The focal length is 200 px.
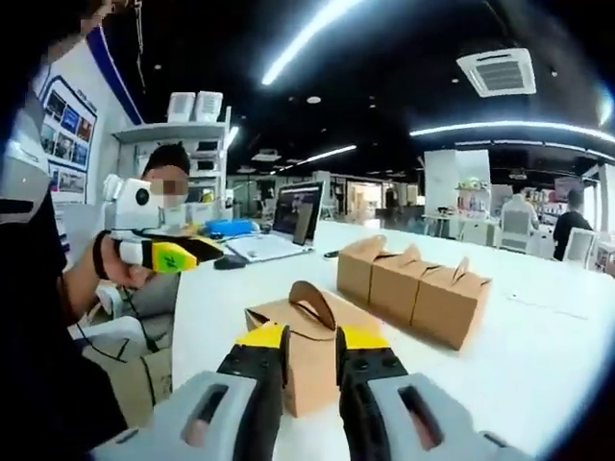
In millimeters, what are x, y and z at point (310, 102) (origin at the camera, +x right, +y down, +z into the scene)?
(-23, -2225, 2968)

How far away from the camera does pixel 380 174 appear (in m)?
5.314

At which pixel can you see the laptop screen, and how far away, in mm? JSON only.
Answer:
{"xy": [293, 213], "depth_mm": 841}

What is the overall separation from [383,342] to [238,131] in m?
4.839

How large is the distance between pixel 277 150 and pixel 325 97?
2.672 metres

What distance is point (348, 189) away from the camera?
214.39 inches

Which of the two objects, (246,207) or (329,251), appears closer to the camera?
(329,251)

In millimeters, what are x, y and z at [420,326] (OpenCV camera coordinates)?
(162, 141, 250)

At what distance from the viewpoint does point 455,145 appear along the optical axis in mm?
3768

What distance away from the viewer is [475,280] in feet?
0.696

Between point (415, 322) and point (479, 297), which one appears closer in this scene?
point (479, 297)

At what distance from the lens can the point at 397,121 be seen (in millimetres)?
3342

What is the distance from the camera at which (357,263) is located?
36.8 cm

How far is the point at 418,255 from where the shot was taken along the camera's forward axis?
0.327 m

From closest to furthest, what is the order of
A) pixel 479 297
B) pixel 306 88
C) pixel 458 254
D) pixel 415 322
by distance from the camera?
1. pixel 479 297
2. pixel 415 322
3. pixel 458 254
4. pixel 306 88

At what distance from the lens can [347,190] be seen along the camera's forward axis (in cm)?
545.0

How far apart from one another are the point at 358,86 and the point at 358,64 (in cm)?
54.8

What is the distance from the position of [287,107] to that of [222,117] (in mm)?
1220

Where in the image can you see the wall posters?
(60, 120)
